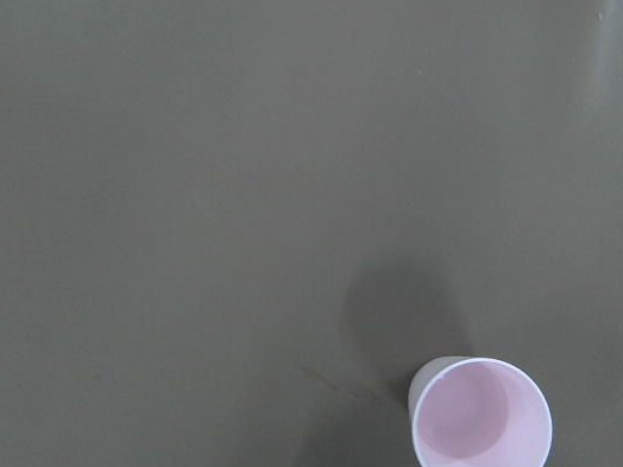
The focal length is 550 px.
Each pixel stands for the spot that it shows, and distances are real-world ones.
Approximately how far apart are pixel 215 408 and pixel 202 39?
0.866ft

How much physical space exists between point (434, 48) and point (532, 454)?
11.20 inches

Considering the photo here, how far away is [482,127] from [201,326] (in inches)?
9.73

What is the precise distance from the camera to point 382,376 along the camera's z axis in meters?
0.385

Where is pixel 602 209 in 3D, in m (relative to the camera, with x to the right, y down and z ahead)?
(0.212, -0.017, 0.393)

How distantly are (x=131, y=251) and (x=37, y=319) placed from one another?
0.257 ft

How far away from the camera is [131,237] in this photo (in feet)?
1.301

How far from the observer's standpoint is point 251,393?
385 mm

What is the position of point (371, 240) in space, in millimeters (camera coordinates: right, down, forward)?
(43, 5, 394)

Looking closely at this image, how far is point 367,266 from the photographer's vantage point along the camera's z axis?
1.287ft

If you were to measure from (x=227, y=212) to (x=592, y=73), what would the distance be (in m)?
0.289

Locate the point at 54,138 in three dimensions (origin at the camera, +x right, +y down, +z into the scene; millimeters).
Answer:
(-184, -68, 404)

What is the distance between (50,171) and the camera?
0.401 metres

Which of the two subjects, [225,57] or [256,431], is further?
[225,57]

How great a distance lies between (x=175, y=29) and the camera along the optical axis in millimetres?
411

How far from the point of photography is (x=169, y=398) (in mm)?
385

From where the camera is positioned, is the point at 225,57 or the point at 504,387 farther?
the point at 225,57

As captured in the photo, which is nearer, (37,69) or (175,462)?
(175,462)

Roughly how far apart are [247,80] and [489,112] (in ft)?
0.586

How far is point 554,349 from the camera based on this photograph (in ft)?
1.261

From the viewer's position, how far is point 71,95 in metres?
0.407
